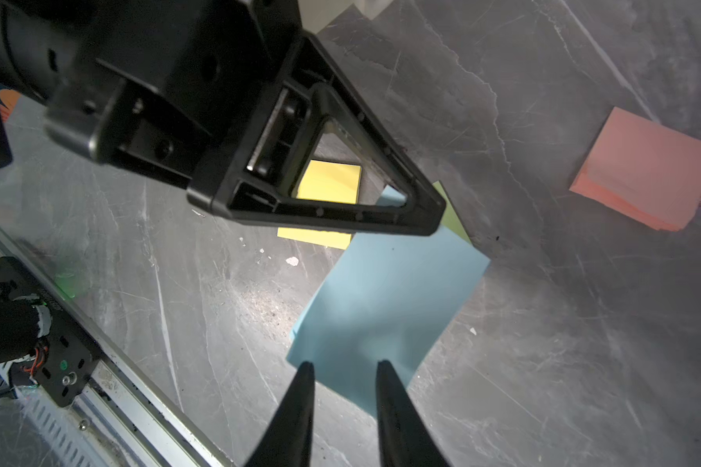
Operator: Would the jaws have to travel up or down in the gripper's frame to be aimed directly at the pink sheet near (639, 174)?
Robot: It's up.
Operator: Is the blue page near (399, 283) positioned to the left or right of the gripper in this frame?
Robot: Should be right.
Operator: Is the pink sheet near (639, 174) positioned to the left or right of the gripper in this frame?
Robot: Should be right.
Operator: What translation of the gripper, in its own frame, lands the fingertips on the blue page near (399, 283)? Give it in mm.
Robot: Shift 23 mm to the right, 24 mm up and 19 mm forward.
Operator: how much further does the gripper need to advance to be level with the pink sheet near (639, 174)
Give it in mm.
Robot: Approximately 143 mm.
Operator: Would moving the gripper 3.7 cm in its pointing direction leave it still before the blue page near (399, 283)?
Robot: no
